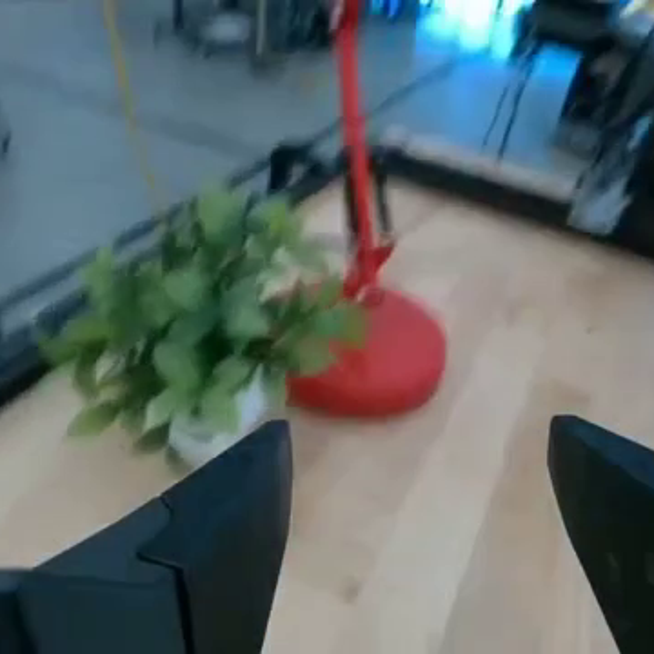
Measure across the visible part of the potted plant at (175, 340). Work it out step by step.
Actual size ~ 13.6 cm
Endpoints: (78, 414), (309, 240)
Apparent size = sqrt((309 - 78)**2 + (414 - 240)**2) = 289 px
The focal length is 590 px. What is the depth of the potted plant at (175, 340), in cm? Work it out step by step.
Depth = focal length * actual size / apparent size = 590 * 13.6 / 289 = 27.8 cm
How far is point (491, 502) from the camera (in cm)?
37.0
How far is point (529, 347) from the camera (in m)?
0.51
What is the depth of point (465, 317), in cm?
53.1
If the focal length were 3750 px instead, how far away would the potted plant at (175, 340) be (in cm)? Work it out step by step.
Depth = focal length * actual size / apparent size = 3750 * 13.6 / 289 = 176.5 cm
